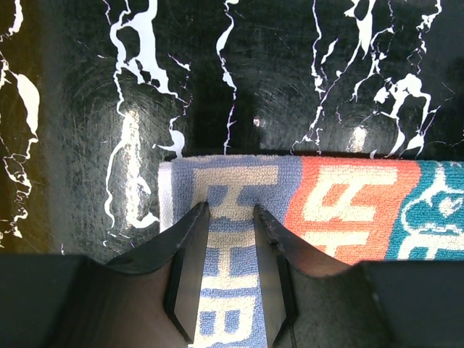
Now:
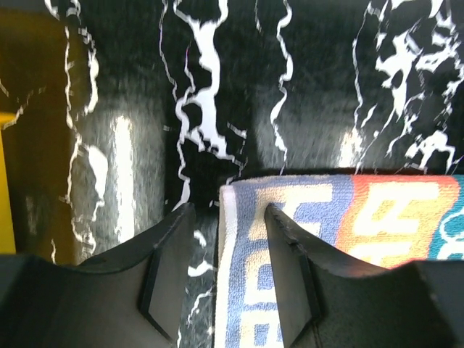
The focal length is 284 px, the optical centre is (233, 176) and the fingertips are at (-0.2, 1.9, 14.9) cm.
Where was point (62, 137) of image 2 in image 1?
out of view
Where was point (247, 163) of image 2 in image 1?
[192, 101]
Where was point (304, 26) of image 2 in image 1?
out of view
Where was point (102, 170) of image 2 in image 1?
[33, 102]
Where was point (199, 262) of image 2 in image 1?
[144, 213]
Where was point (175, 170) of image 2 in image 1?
[113, 104]
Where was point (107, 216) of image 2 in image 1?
[42, 154]
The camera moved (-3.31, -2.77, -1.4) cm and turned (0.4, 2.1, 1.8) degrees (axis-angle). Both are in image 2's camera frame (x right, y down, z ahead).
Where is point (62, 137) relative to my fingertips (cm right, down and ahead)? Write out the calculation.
Match in image 1: out of view, so can't triangulate
Depth by eye ≈ 13.3 cm
Right of the camera = (x − centre x) × depth / focal length = (62 − 233) × 13.3 / 284 = -8.0 cm
Down from the camera = (y − centre y) × depth / focal length = (137 − 176) × 13.3 / 284 = -1.8 cm
From the fingertips = (right, down, depth) − fingertips = (-8.0, -1.8, 13.3) − (-0.2, 1.9, 14.9) = (-7.8, -3.7, -1.6) cm
If I closed now, would that point be between the fingertips? no
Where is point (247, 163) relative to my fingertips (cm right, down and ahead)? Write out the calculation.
Match in image 1: (192, 101)
Lens distortion: small
Without the rotation = (192, 101) rotated by (-0.4, -2.1, -1.8) degrees = (179, 104)
Disparity in x = 179 − 247 = -68 px
Pixels from centre = 179 − 233 = -54 px
Depth = (focal length × move right − pixels from centre × move ahead) / disparity = (284 × (-3.31) − (-54) × (-1.4)) / (-68) = (-940.04 − 75.6) / (-68) = -1015.64 / (-68) = 14.9 cm
Right of the camera = (x − centre x) × depth / focal length = (247 − 233) × 14.9 / 284 = 0.7 cm
Down from the camera = (y − centre y) × depth / focal length = (163 − 176) × 14.9 / 284 = -0.7 cm
From the fingertips = (right, down, depth) − fingertips = (0.7, -0.7, 14.9) − (-0.2, 1.9, 14.9) = (0.9, -2.6, 0.0) cm
If I closed now, would that point be between the fingertips? no
